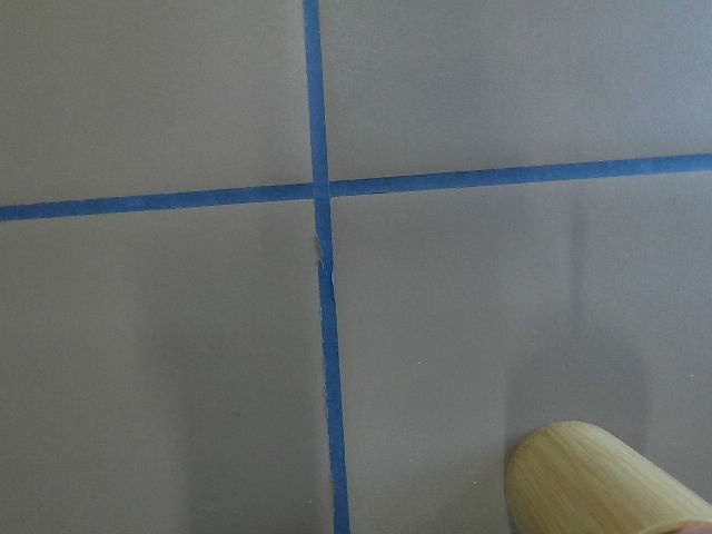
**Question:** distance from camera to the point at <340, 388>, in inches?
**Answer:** 12.9 in.

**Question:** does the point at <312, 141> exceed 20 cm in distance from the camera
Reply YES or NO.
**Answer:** YES.

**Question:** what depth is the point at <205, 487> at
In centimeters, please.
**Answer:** 32.9 cm.

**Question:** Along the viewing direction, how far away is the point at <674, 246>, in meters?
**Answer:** 0.320 m.

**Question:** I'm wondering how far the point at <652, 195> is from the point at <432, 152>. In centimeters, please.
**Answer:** 14.0 cm.

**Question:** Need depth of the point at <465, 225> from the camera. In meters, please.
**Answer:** 0.324 m.

